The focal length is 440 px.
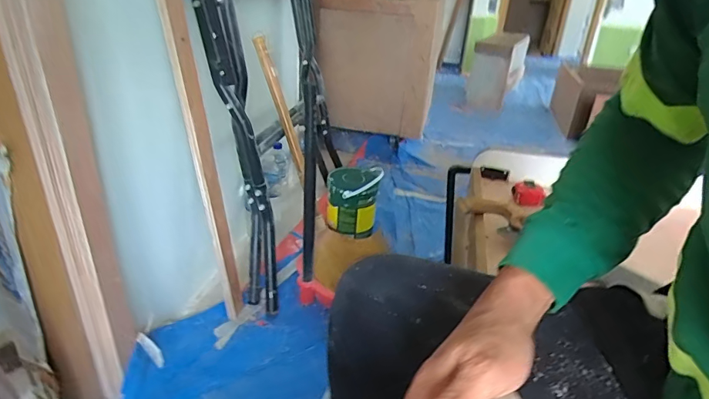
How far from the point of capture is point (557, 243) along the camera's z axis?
365 millimetres

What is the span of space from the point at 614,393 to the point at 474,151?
213.1 centimetres

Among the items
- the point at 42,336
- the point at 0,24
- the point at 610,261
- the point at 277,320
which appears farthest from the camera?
the point at 277,320

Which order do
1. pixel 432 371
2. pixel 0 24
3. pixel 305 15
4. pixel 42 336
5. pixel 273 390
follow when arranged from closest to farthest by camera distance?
pixel 432 371, pixel 0 24, pixel 42 336, pixel 273 390, pixel 305 15

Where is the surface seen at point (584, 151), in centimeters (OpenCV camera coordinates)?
(21.4, -4.5, 41.2)

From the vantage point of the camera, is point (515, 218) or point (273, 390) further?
point (273, 390)

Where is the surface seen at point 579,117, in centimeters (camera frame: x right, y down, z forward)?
(112.2, -41.0, 221.1)

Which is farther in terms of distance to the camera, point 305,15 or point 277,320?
point 305,15

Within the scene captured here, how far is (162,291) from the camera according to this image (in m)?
1.429

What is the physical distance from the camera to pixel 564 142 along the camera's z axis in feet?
8.213

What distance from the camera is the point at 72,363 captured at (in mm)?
782

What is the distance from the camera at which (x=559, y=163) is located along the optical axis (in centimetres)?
107.8

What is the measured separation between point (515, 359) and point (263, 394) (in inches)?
29.99

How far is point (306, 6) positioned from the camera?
4.526 ft

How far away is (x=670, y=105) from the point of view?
0.333m

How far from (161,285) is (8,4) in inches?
40.11

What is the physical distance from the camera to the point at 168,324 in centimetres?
102.9

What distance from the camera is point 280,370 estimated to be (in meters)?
0.994

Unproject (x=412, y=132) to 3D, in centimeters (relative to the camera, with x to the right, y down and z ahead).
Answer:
(27.9, -31.9, 212.1)

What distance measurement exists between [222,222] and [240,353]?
31.3cm

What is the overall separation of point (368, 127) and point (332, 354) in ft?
5.563

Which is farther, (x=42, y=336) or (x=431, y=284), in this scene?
(x=42, y=336)

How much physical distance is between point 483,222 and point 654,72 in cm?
54.4
